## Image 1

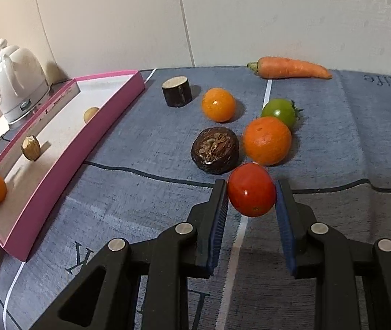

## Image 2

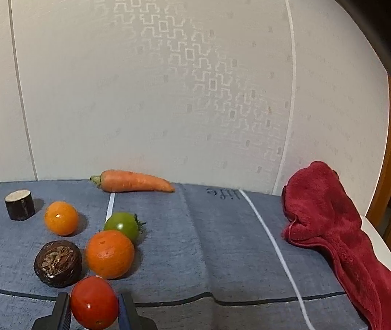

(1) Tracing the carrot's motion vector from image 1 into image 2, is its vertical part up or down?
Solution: down
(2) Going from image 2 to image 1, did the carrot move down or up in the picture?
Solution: up
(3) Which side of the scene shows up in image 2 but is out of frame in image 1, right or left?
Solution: right
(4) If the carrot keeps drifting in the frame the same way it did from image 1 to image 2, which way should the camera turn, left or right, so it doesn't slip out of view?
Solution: left
